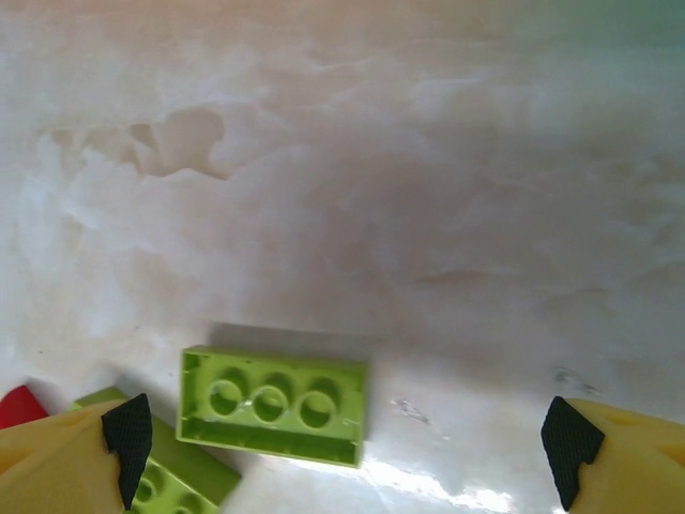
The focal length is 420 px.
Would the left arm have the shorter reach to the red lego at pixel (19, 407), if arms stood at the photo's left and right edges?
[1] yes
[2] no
1
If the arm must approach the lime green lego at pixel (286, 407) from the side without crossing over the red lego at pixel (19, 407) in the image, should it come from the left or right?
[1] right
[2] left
1
